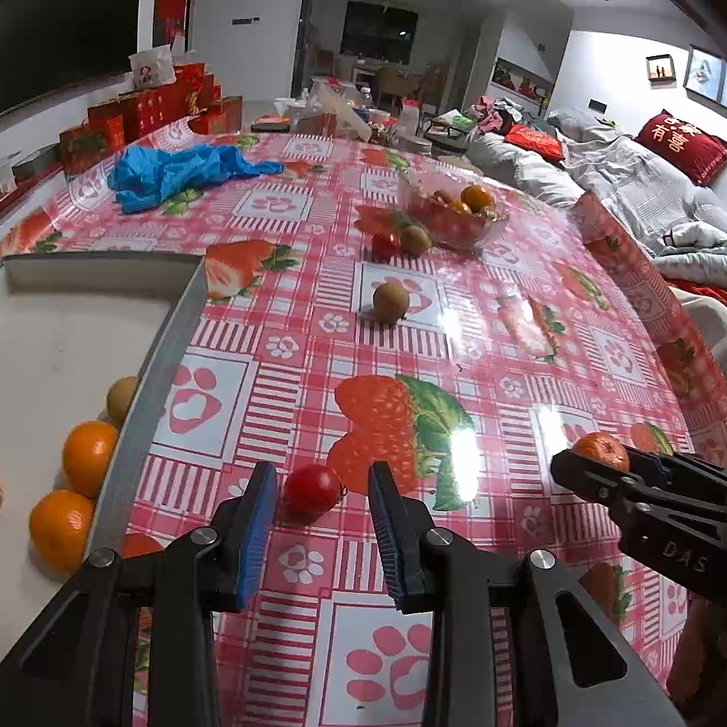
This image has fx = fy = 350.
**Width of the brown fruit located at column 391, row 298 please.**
Maybe 0.024 metres.

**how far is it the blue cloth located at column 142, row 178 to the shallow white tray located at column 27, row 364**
About 0.271 metres, straight-line.

